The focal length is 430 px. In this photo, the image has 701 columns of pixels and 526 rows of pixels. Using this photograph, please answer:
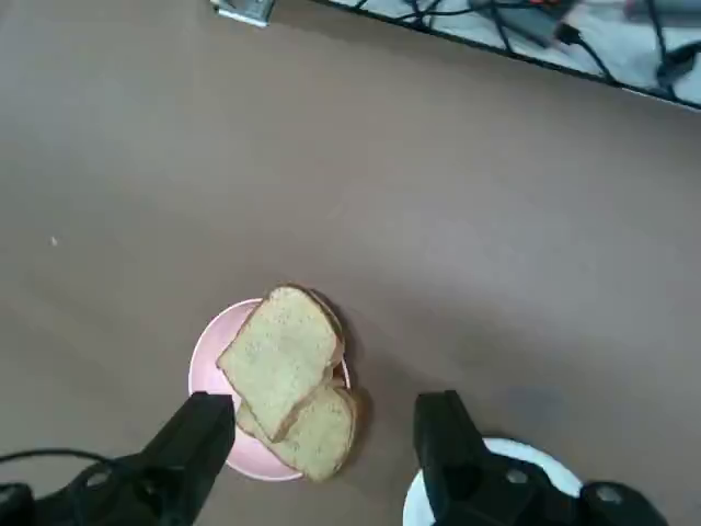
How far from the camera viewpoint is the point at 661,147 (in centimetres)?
38.9

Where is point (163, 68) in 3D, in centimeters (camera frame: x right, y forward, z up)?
(-25.2, 55.7, 26.4)

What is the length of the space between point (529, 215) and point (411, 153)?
5.43 inches

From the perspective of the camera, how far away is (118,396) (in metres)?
0.559

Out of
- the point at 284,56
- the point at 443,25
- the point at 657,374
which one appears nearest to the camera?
the point at 657,374

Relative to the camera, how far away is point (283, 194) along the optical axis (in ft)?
1.637

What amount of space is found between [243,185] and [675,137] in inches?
17.67

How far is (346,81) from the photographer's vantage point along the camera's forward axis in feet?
1.580

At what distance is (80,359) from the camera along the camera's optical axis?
0.580 meters

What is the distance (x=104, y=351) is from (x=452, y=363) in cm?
45.9

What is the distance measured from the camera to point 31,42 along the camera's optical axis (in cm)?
62.9

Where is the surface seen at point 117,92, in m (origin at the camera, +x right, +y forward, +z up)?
(-0.325, 0.578, 0.241)

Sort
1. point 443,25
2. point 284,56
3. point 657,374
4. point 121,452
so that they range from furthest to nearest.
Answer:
point 121,452
point 284,56
point 443,25
point 657,374

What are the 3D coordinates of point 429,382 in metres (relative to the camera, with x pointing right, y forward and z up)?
(0.079, 0.441, -0.120)

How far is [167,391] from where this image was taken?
53.6cm

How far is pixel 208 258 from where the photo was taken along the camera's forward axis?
1.724 feet

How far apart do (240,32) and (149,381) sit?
45.9 centimetres

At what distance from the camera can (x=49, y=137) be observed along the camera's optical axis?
0.613 meters

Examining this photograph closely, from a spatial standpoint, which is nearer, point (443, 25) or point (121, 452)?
point (443, 25)

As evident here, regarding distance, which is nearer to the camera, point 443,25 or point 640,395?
point 640,395

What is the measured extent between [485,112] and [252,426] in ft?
1.371

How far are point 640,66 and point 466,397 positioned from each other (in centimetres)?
36.0
